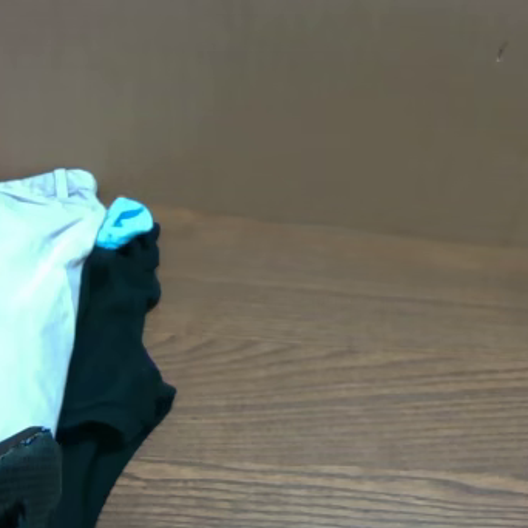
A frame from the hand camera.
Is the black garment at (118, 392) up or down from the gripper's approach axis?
The gripper should go down.
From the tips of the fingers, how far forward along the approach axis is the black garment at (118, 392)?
Roughly 6.8 inches.
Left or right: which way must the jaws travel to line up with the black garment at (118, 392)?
Left, I think.
